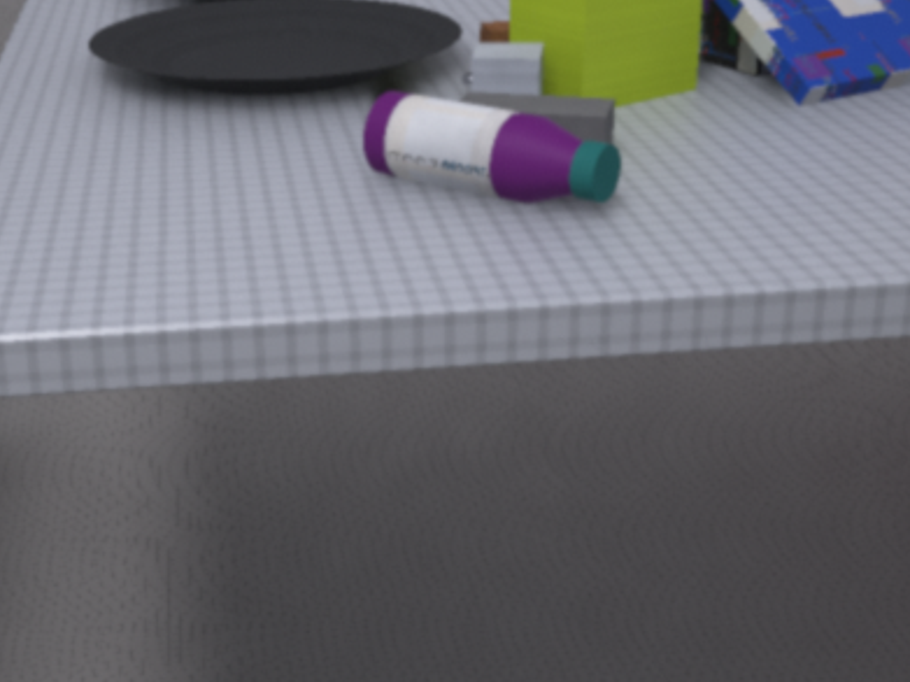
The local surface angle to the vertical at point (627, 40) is 0 deg.
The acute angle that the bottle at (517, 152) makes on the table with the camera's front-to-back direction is 56 deg.
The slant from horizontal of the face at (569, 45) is 90 deg.
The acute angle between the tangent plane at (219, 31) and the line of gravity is 73 deg.
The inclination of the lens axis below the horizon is 24 deg.
